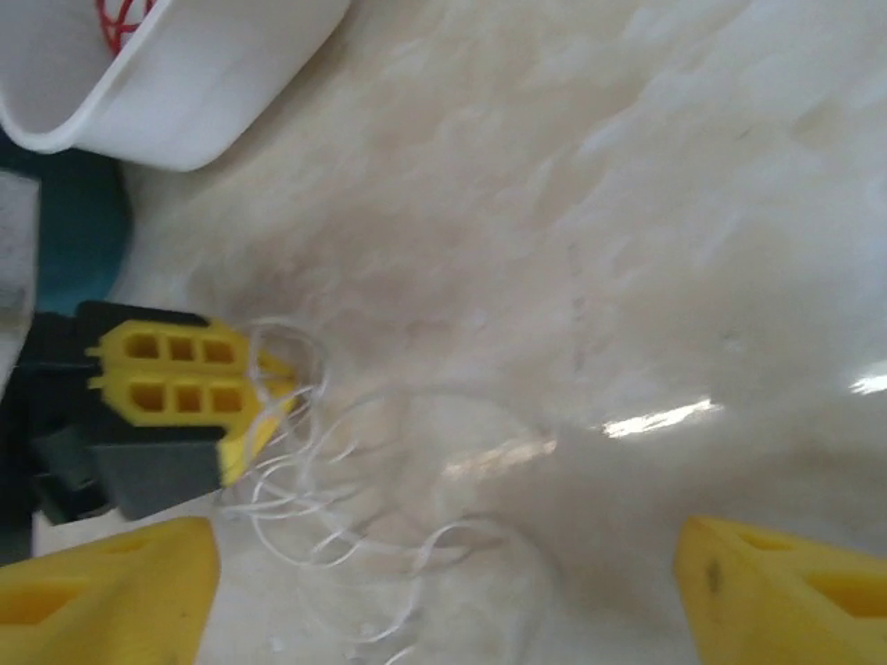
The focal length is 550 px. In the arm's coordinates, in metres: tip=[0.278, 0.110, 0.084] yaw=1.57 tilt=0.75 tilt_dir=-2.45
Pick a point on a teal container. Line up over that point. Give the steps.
Teal container: at (85, 234)
Going straight down, the gripper lands at: (578, 482)
Offset right in the picture ≈ -0.220 m
Offset up in the picture ≈ 0.101 m
Picture right, in the arm's axes = (cos(yaw), sin(yaw)) = (cos(1.57), sin(1.57)) = (0.001, 1.000)
Picture up, in the arm's axes = (-sin(yaw), cos(yaw)) = (-1.000, 0.001)
Move = offset right × picture right + offset up × picture up = -0.220 × (0.001, 1.000) + 0.101 × (-1.000, 0.001) = (-0.101, -0.220) m
Goal = tip + move = (0.278, 0.110) + (-0.101, -0.220) = (0.177, -0.110) m
Distance to move = √((-0.101)² + (-0.220)²) = 0.242 m
Lined up already (within 0.02 m)? 0.242 ≥ 0.02, so no
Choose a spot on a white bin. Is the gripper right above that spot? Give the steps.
White bin: at (164, 104)
Going straight down, the gripper lands at: (578, 482)
Offset right in the picture ≈ -0.131 m
Offset up in the picture ≈ 0.130 m
Picture right, in the arm's axes = (cos(yaw), sin(yaw)) = (cos(1.57), sin(1.57)) = (0.001, 1.000)
Picture up, in the arm's axes = (-sin(yaw), cos(yaw)) = (-1.000, 0.001)
Move = offset right × picture right + offset up × picture up = -0.131 × (0.001, 1.000) + 0.130 × (-1.000, 0.001) = (-0.130, -0.131) m
Goal = tip + move = (0.278, 0.110) + (-0.130, -0.131) = (0.148, -0.021) m
Distance to move = √((-0.130)² + (-0.131)²) = 0.185 m
Lined up (within 0.02 m)? 0.185 ≥ 0.02, so no
